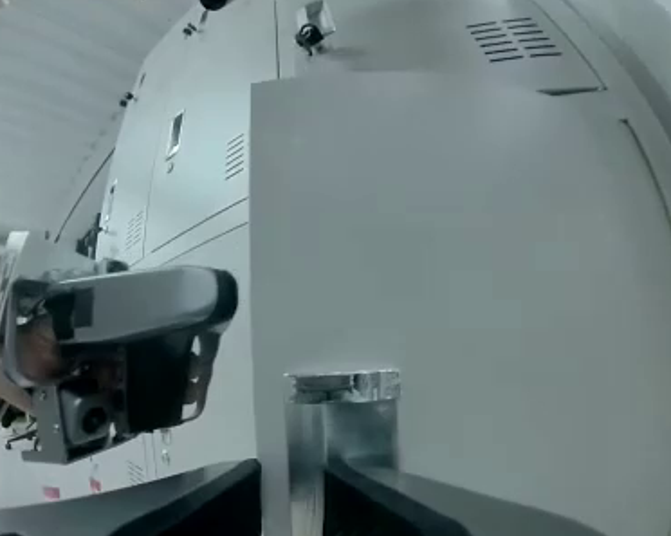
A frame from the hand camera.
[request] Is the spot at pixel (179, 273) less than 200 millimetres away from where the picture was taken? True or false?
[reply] True.
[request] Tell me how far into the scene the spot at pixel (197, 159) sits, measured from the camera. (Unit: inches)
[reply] 14.2 inches.
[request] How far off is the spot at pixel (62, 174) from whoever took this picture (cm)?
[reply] 210.1 centimetres.
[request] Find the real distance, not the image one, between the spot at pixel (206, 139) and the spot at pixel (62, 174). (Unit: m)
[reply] 3.352 metres.
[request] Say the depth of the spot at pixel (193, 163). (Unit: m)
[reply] 0.365 metres.
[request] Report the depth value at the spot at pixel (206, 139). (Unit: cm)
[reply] 36.3 centimetres.
